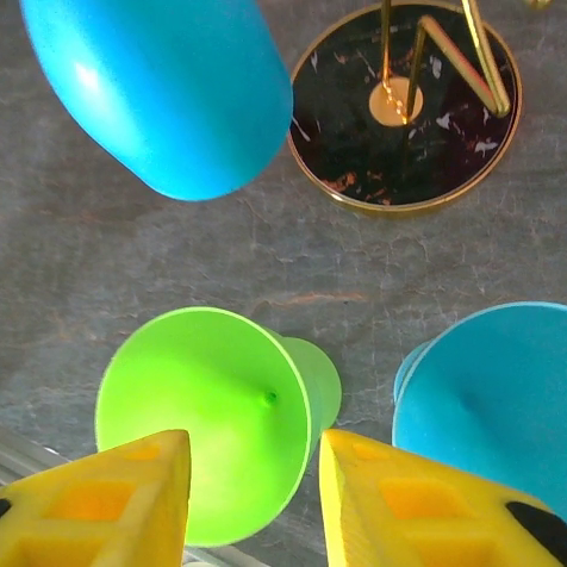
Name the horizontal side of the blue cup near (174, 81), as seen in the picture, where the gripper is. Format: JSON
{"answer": "right"}
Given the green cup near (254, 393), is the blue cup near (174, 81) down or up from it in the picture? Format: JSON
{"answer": "up"}
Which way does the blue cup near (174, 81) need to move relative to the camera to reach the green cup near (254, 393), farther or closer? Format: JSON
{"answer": "farther"}
